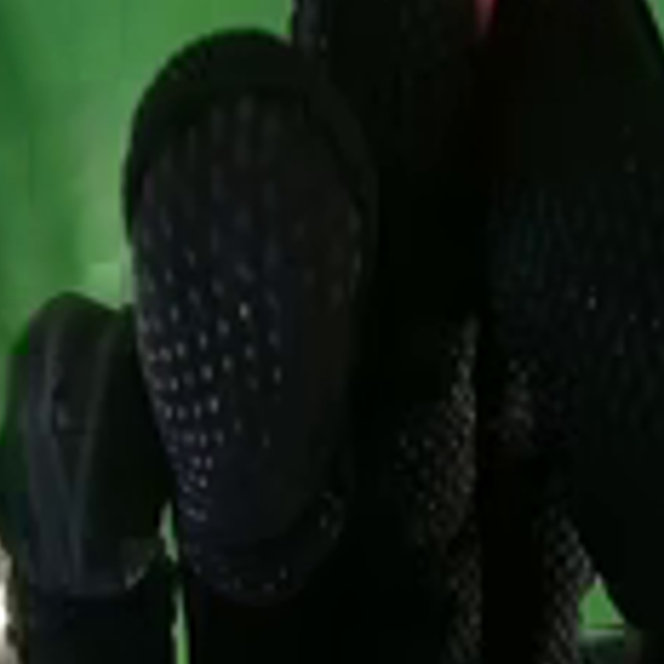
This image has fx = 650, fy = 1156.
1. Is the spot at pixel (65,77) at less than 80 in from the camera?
yes
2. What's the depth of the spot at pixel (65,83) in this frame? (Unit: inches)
46.0
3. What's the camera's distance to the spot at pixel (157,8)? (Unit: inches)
45.7
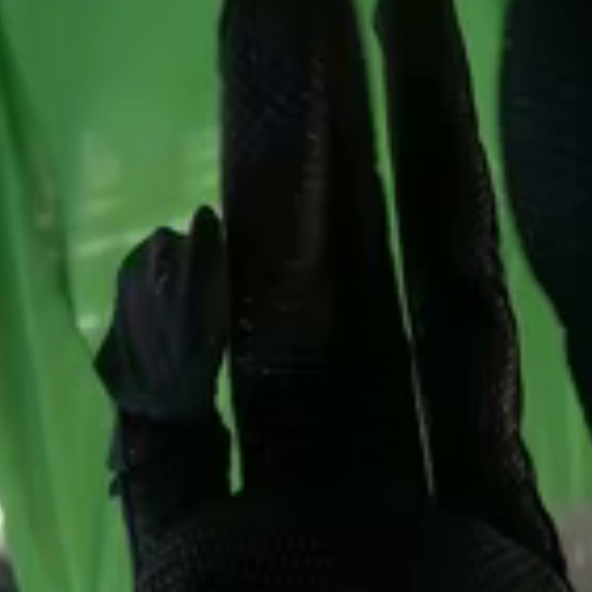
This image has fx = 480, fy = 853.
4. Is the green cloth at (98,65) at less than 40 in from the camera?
no
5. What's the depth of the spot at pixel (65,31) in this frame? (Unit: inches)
46.3
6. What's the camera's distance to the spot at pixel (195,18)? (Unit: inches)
47.1
